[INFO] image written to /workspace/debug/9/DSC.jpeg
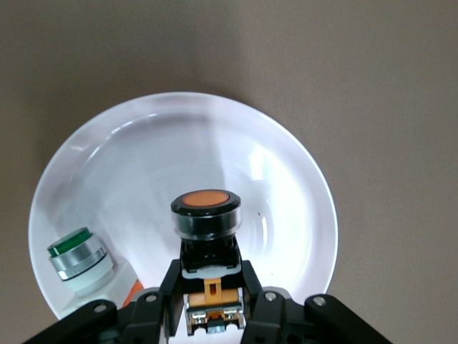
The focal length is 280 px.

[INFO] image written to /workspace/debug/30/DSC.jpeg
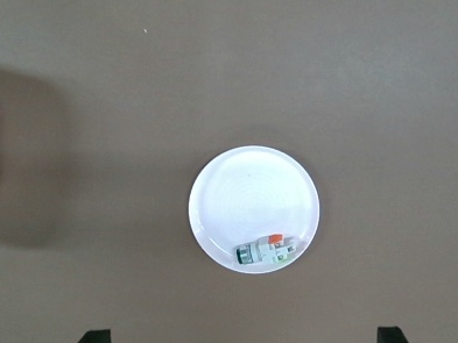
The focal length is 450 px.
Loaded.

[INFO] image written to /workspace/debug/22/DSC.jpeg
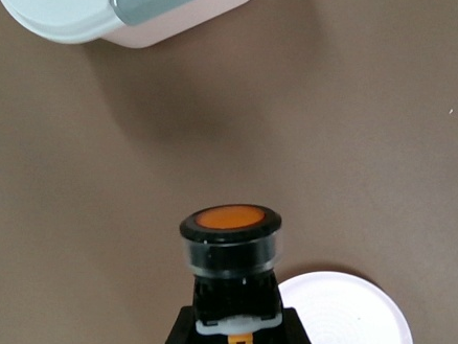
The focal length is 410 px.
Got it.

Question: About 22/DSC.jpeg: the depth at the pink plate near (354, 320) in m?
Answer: The pink plate near (354, 320) sits about 0.434 m away.

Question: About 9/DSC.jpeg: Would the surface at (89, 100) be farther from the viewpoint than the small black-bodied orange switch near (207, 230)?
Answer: Yes

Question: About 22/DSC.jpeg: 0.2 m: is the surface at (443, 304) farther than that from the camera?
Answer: Yes

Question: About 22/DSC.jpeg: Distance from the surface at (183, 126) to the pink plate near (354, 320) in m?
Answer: It comes to 0.289 m.

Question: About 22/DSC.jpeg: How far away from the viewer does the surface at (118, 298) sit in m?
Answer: Its depth is about 0.492 m.

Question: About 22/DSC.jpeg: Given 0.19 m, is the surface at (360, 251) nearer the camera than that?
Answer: No

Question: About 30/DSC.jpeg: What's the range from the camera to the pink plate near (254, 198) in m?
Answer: About 0.646 m from the camera.

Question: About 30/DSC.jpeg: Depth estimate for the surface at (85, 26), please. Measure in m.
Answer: 0.646 m, roughly.

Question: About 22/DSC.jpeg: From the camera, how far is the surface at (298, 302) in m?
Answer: It's 0.445 m away.

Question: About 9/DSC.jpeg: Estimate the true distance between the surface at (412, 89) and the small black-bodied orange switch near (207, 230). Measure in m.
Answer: My estimate is 0.157 m.

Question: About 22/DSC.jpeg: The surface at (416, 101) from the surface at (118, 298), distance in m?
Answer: They're about 0.407 m apart.

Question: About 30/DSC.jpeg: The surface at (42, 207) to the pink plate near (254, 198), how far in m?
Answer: Looks like 0.313 m.

